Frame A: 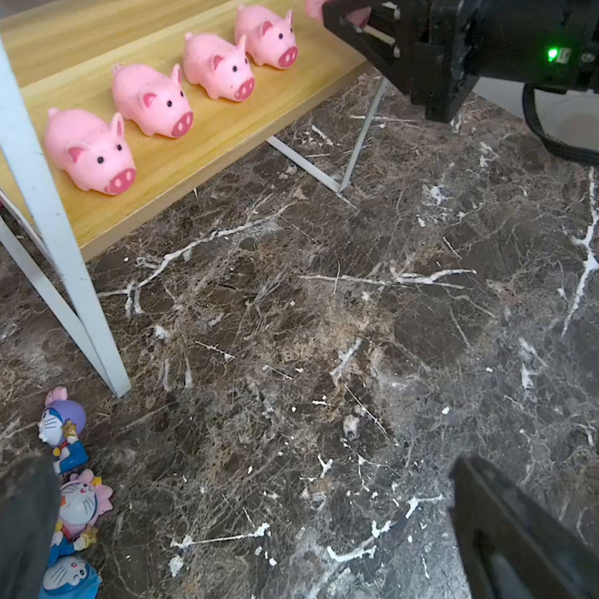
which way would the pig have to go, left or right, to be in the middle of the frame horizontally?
right
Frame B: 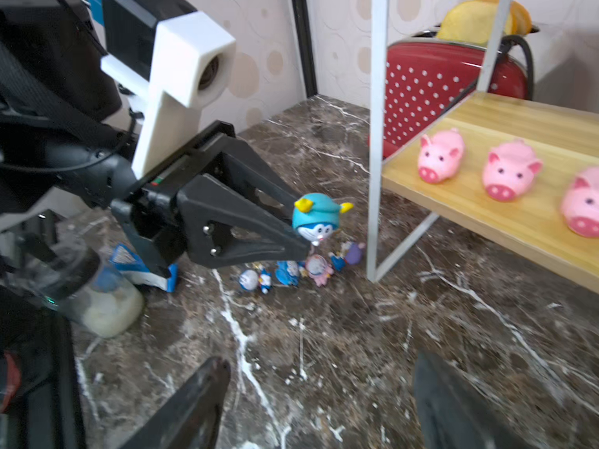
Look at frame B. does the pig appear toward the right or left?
right
